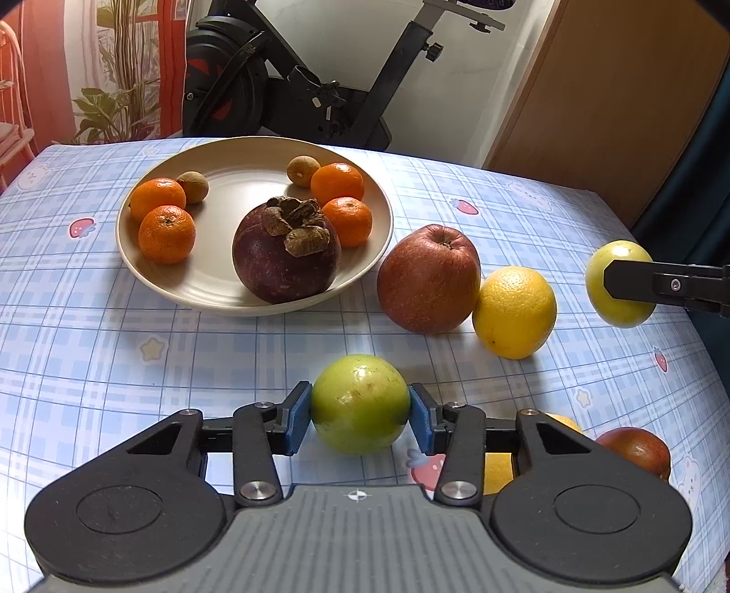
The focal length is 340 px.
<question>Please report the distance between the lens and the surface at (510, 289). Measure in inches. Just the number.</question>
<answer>7.1</answer>
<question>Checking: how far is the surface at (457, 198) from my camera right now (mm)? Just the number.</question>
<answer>322</answer>
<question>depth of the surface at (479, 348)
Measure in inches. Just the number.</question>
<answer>8.3</answer>
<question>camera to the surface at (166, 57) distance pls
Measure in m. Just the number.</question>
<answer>0.625</answer>
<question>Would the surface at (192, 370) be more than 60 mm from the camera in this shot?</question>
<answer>Yes</answer>
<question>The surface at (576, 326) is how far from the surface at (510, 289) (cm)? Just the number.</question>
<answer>12.0</answer>
